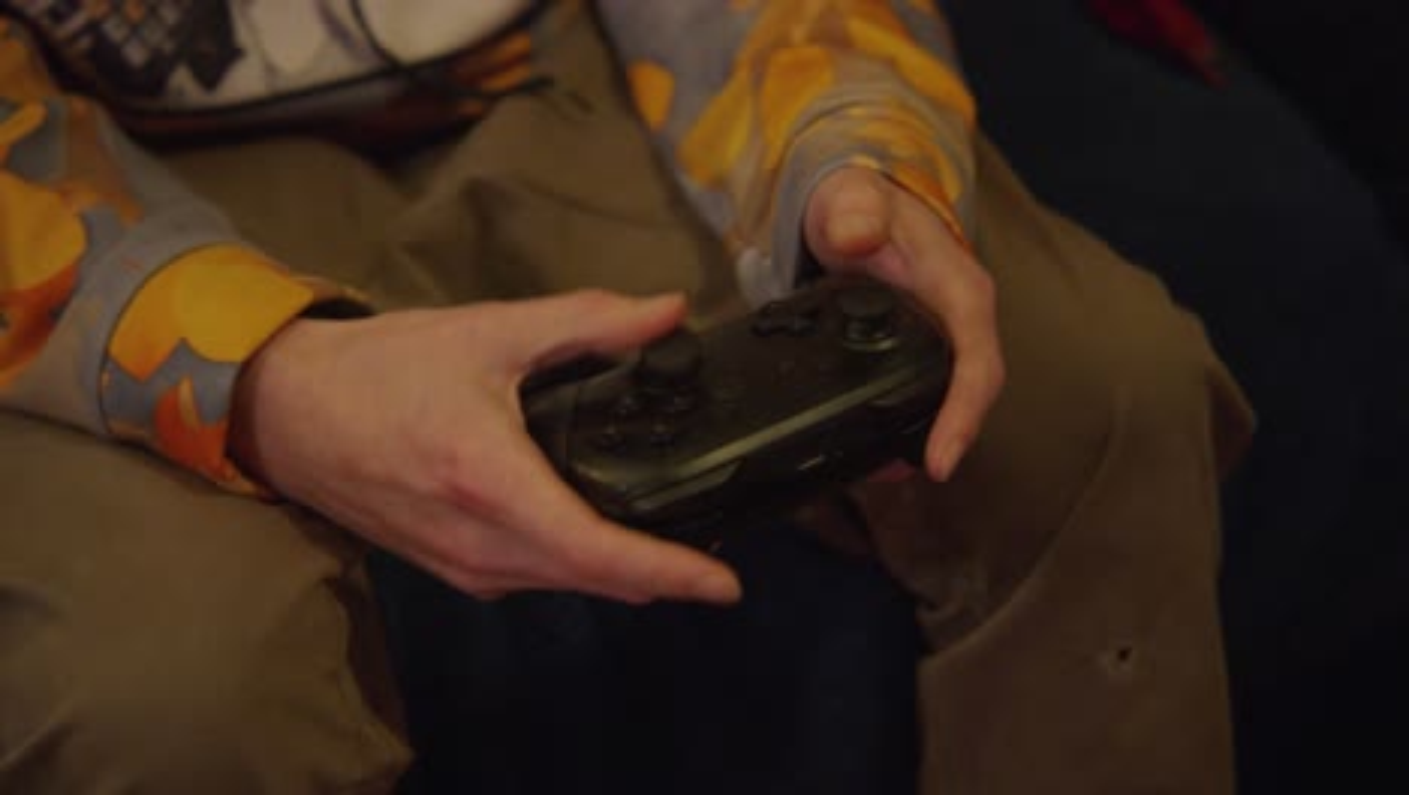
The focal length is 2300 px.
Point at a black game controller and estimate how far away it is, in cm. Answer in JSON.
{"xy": [748, 411], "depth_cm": 72.6}
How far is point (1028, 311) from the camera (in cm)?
85.5
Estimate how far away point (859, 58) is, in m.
0.861
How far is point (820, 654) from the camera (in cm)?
89.3
